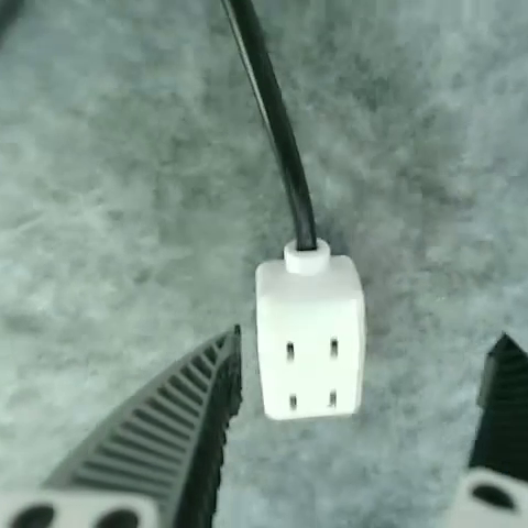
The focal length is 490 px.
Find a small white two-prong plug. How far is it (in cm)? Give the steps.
Location: (295, 360)
Edges: (308, 251), (314, 416)
Size in pixels = √((314 − 308)² + (416 − 251)²) = 165 px
Physical size ≈ 4.8 cm
Distance = focal length × physical size ÷ size in pixels = 490 × 4.8 ÷ 165 = 14.3 cm
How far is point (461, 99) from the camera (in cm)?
12.8
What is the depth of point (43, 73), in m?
0.12
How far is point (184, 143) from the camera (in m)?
0.13
